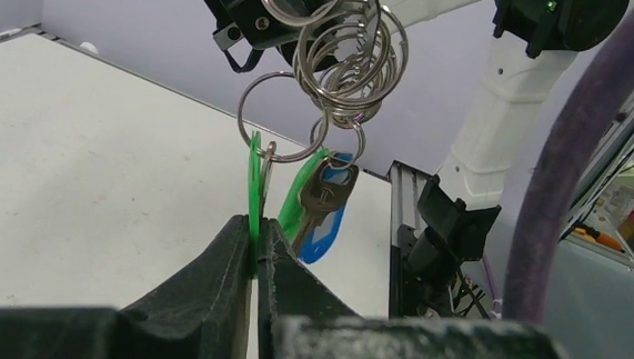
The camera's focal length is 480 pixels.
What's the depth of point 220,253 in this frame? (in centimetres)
Approx. 10.7 centimetres
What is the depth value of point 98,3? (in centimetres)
Approx. 85.2 centimetres
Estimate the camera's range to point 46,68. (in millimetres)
Approx. 736 millimetres
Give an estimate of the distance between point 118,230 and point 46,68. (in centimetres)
Approx. 38.9 centimetres
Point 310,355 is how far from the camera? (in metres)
Approx. 0.032 metres
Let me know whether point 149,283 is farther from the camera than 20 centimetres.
Yes
